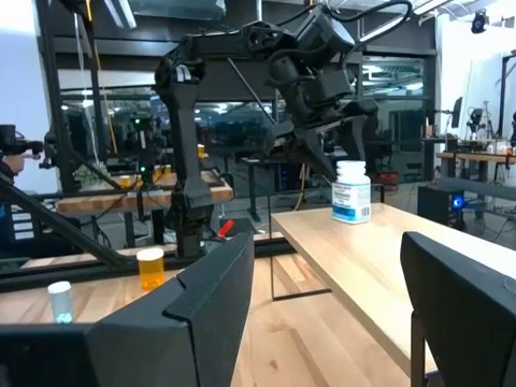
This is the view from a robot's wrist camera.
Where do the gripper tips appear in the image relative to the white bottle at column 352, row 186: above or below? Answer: below
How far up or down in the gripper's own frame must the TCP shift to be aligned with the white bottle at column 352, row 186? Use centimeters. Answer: down by 9.9 cm
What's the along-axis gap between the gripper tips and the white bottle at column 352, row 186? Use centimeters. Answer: 34.3 cm
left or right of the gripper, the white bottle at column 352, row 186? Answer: right
